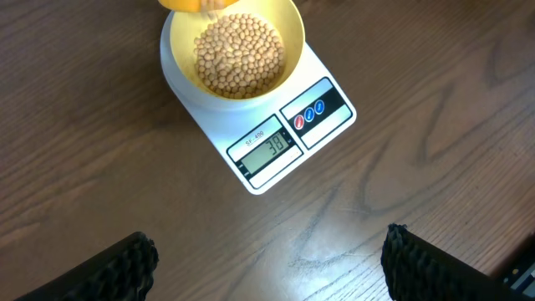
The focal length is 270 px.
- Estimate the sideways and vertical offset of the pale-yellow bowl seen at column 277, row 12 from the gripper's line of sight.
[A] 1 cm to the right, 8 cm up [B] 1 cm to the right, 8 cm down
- A
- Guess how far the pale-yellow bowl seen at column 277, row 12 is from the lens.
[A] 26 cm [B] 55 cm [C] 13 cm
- A
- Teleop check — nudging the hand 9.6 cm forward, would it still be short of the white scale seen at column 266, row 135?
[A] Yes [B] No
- A
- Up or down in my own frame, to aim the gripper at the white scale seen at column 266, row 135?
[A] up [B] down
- B
